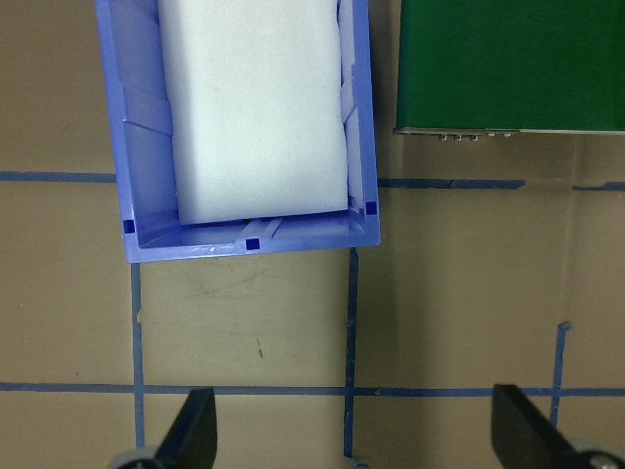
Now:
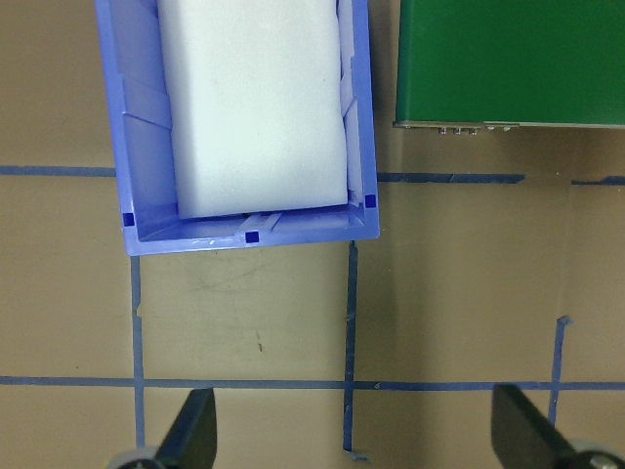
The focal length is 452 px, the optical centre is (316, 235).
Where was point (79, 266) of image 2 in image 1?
[79, 272]
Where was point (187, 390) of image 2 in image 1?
[187, 393]
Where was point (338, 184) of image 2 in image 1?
[338, 190]
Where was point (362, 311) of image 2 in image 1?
[363, 317]
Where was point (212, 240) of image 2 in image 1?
[213, 247]
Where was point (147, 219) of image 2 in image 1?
[148, 226]
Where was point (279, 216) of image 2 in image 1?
[280, 222]
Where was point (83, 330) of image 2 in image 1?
[83, 336]
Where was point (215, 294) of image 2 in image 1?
[215, 300]
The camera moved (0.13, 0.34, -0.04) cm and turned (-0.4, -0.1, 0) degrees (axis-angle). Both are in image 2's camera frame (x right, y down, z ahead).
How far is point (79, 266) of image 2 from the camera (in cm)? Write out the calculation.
Same point in image 1: (79, 272)
Lens distortion: small
Without the rotation = (79, 272) rotated by (0.4, 0.1, 0) degrees = (80, 269)
Disparity in y = 269 - 266 = 3 px, too small to triangulate
Depth by eye ≈ 50.1 cm
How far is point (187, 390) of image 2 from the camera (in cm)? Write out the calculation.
Same point in image 1: (187, 393)
Lens distortion: small
Without the rotation = (187, 393) rotated by (0.4, 0.1, 0) degrees = (188, 389)
Disparity in x = 188 - 187 = 1 px, too small to triangulate
Depth by eye ≈ 52.4 cm
